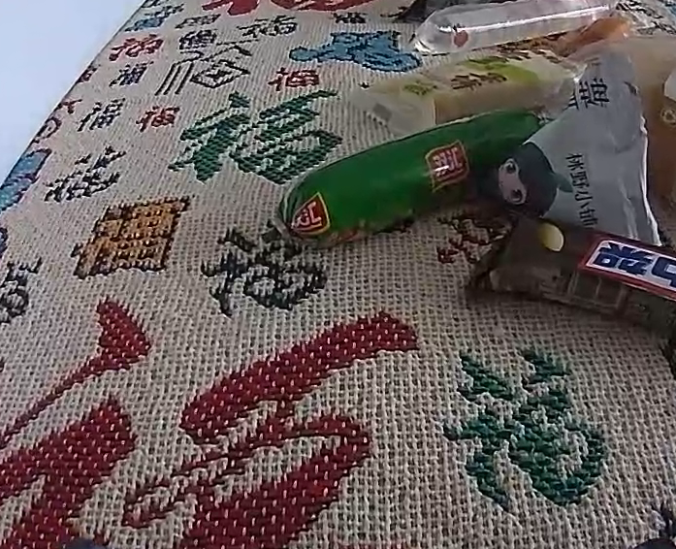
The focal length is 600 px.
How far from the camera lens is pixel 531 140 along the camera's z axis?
160 mm

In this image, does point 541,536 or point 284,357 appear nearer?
point 541,536

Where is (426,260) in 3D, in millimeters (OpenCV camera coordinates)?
(24, -4, 163)

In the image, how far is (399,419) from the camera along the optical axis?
126mm

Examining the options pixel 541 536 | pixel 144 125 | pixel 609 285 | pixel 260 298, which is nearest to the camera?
pixel 541 536

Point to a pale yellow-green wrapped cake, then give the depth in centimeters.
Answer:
[475, 88], 20.8 centimeters

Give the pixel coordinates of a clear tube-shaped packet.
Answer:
[504, 23]

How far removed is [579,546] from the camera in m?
0.10

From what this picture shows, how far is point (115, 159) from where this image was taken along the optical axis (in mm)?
216

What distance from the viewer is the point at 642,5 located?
0.36 metres

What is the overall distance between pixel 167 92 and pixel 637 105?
0.644 ft

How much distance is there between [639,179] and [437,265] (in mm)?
60

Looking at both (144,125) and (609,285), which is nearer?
(609,285)

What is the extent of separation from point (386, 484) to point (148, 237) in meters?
0.11

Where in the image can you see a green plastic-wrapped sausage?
(407, 176)

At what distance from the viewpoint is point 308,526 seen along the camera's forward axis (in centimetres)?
11.0

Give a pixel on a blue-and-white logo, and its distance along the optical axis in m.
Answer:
(672, 274), 0.130 m

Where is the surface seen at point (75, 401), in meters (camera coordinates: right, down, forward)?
(-0.065, 0.029, 0.134)

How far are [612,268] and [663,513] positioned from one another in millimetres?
58

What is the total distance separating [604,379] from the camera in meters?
0.13

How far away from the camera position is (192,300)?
157 millimetres
